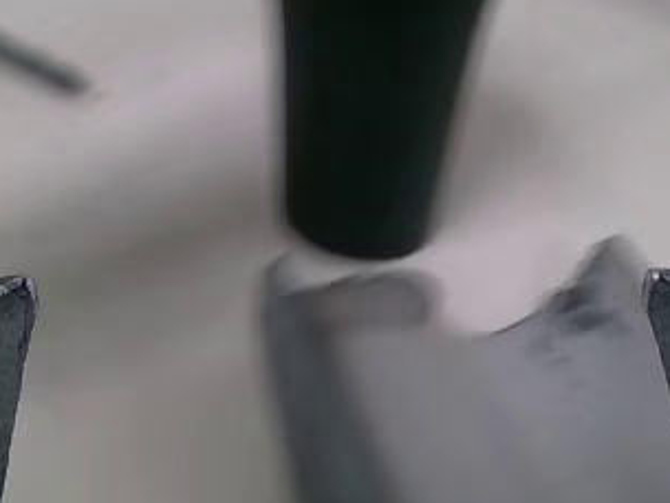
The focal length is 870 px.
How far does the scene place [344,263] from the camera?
314mm

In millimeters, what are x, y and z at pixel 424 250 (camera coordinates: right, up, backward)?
(32, 0, -327)

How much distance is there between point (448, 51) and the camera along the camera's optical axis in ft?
0.896

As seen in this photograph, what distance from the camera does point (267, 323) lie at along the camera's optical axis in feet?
0.855

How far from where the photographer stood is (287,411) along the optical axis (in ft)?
0.788

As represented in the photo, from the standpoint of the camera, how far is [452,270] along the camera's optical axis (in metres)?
0.316

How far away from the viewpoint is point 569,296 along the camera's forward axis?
28.1cm

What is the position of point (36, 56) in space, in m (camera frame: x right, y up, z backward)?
(-0.157, 0.103, -0.447)

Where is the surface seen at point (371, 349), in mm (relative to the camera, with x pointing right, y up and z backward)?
(11, -31, -277)

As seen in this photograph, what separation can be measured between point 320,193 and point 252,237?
0.043 meters

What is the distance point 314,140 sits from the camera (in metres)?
0.284

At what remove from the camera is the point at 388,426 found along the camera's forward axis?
0.250 metres

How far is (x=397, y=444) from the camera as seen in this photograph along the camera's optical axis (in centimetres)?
24.5
